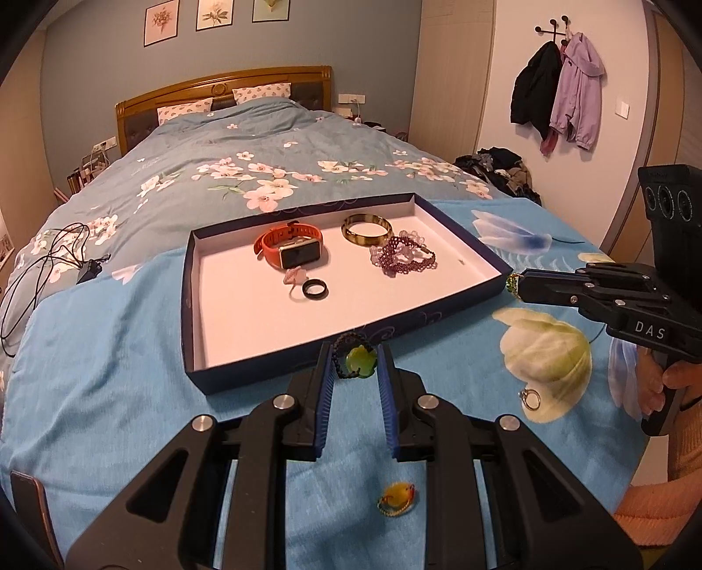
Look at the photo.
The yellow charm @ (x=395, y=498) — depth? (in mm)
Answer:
113 millimetres
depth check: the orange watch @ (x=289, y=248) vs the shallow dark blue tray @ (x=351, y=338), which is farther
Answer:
the orange watch
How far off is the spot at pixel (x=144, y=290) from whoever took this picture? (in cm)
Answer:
22.1 centimetres
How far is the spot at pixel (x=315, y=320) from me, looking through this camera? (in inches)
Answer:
8.7 inches
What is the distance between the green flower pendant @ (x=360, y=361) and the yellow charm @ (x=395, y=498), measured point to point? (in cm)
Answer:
8.7 centimetres
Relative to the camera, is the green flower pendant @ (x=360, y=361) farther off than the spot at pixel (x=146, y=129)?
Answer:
nope
